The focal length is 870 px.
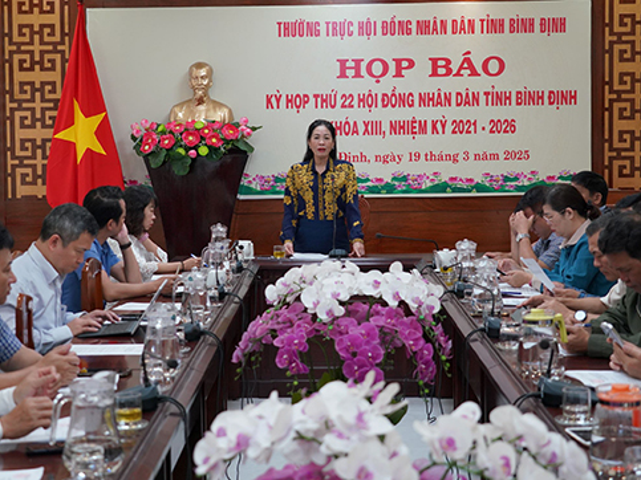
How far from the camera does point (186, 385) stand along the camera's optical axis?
91.9 inches

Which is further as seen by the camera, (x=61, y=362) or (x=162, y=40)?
(x=162, y=40)

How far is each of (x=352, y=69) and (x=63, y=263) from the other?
155 inches

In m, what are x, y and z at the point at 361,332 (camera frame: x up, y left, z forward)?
(-0.24, -0.11, 2.27)

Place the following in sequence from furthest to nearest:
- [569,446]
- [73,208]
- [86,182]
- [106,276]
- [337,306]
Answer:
[86,182]
[106,276]
[73,208]
[337,306]
[569,446]

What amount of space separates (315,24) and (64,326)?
4.15 m

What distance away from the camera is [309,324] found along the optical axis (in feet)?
7.89

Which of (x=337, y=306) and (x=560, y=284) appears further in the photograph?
(x=560, y=284)

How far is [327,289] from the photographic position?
2.34 m

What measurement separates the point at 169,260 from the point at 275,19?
202 centimetres

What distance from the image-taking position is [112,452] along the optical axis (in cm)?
170

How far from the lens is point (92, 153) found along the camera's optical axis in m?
6.29

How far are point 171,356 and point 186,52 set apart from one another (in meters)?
4.51

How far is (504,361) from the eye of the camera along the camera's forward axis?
2.61 meters

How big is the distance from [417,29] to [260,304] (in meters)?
2.83

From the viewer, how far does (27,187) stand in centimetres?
665

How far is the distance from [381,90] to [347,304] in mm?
4296

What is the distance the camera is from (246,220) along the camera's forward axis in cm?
670

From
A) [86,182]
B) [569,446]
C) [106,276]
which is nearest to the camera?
[569,446]

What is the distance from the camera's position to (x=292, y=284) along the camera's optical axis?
101 inches

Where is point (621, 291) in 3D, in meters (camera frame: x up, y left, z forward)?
(-0.19, -1.13, 3.30)

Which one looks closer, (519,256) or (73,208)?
(73,208)

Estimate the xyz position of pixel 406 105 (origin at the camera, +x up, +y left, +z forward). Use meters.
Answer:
(1.03, -0.66, 6.66)
